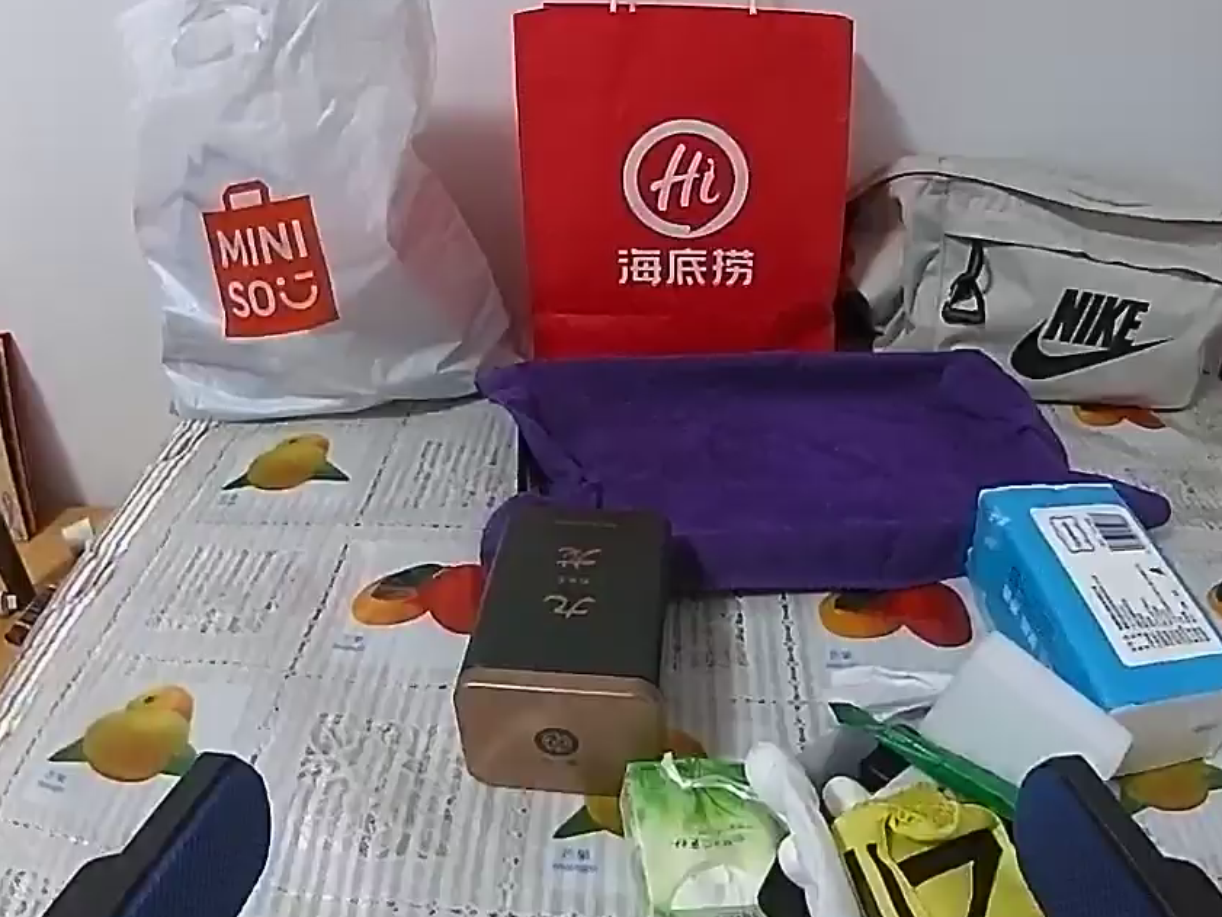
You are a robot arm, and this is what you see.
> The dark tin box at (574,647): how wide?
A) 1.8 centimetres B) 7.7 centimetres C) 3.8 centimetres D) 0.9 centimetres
B) 7.7 centimetres
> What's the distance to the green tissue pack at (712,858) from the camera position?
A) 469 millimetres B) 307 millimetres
B) 307 millimetres
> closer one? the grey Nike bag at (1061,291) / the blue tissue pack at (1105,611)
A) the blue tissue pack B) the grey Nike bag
A) the blue tissue pack
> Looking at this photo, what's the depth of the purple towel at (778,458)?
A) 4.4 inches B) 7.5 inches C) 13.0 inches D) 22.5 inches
D) 22.5 inches
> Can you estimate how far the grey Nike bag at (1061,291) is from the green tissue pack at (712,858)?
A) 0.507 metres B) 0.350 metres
A) 0.507 metres
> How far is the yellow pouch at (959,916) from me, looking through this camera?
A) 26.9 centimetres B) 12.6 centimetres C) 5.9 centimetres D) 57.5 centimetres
A) 26.9 centimetres
